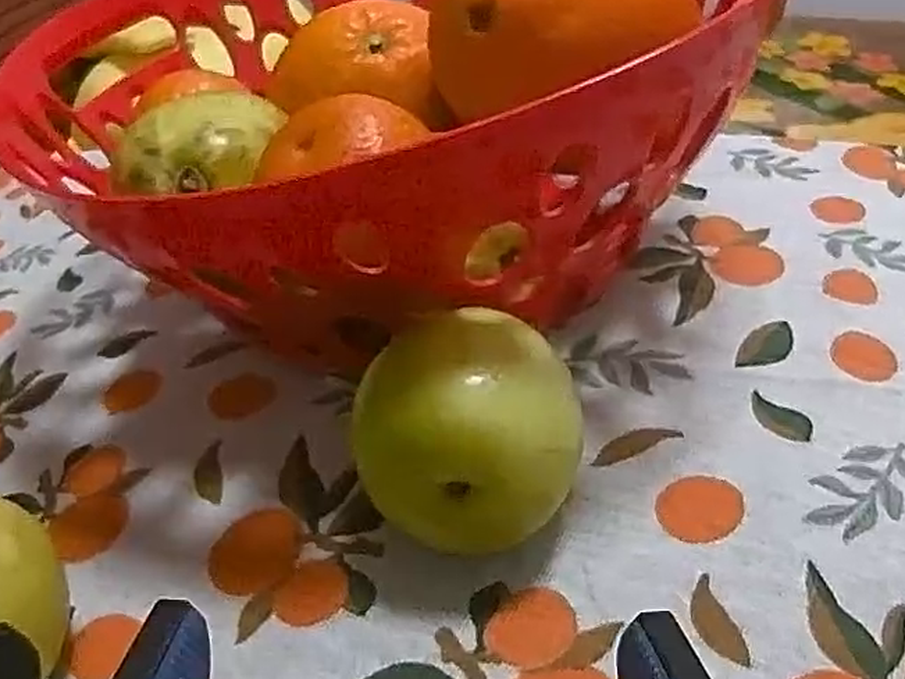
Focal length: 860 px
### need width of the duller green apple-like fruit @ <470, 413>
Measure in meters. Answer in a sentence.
The estimated width of the duller green apple-like fruit @ <470, 413> is 0.047 m.

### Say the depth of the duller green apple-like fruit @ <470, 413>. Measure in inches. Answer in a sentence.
From where the picture was taken, the duller green apple-like fruit @ <470, 413> is about 6.6 in away.

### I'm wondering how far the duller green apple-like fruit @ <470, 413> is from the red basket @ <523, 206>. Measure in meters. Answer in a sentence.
Measured in 3D, the distance from the red basket @ <523, 206> to the duller green apple-like fruit @ <470, 413> is 0.043 m.

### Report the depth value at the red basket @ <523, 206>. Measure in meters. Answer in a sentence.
From the lens, the red basket @ <523, 206> is about 0.169 m away.

